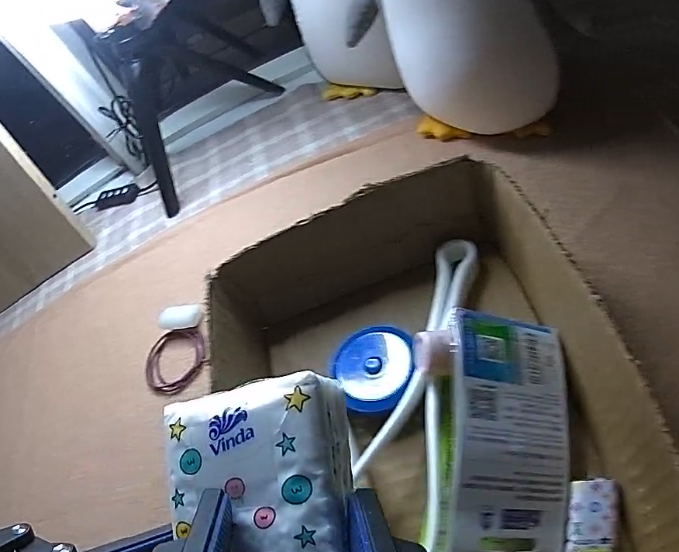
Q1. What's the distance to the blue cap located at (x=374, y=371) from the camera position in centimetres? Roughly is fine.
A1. Approximately 24 centimetres

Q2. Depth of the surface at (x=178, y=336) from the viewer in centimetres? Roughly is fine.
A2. Approximately 34 centimetres

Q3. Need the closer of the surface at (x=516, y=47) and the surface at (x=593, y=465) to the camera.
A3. The surface at (x=593, y=465)

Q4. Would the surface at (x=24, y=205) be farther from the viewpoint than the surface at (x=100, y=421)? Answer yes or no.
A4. Yes

